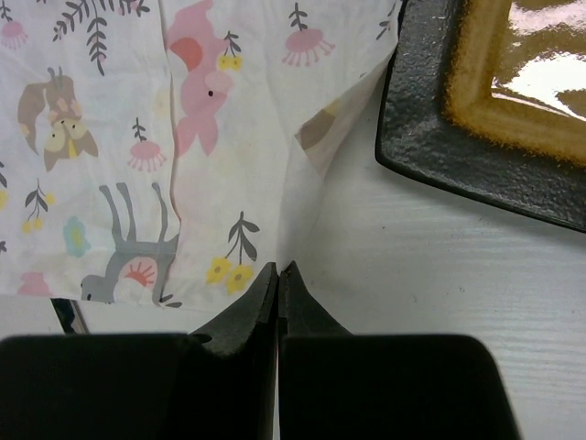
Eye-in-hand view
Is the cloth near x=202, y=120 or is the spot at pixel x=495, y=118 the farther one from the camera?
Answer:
cloth near x=202, y=120
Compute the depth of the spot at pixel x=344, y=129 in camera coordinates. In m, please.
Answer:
0.168
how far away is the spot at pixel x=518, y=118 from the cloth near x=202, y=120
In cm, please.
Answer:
14.7
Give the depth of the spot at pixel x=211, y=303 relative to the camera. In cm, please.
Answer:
20.2
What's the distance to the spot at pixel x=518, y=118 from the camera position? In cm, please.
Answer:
14.0
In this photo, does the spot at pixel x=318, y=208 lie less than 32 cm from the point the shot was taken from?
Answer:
yes
